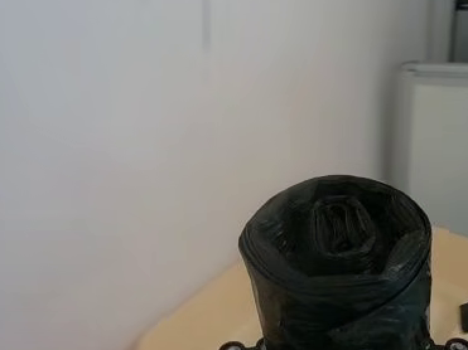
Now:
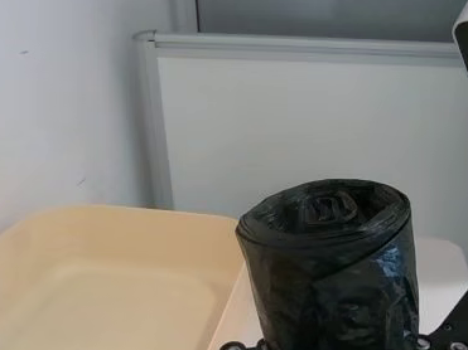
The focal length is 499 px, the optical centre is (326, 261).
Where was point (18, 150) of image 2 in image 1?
[302, 165]
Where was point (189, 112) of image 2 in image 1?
[436, 133]
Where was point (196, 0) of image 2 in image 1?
[453, 28]
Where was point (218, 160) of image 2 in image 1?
[456, 179]
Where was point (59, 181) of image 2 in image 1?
hidden
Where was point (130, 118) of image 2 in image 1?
[382, 137]
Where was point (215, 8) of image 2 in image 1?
out of view
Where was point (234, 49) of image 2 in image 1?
out of view
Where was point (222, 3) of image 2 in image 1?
out of view
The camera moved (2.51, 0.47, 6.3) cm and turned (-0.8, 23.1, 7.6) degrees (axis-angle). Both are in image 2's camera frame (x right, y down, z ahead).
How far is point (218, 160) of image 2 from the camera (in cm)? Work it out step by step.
In image 1: (456, 179)
Lens distortion: small
With the camera's turn undone = (456, 179) rotated by (0.8, -23.1, -7.6) degrees = (240, 170)
Shift in x = 240 − 218 = 22 px
Pixels from centre = 240 − 326 = -86 px
Depth = (focal length × move right − pixels from centre × move ahead) / shift = (499 × 2.51 − (-86) × 6.3) / 22 = (1252.49 − (-541.8)) / 22 = 1794.29 / 22 = 81.6 cm
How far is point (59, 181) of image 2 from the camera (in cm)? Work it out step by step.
In image 1: hidden, so can't triangulate
Estimated depth ≈ 60.3 cm
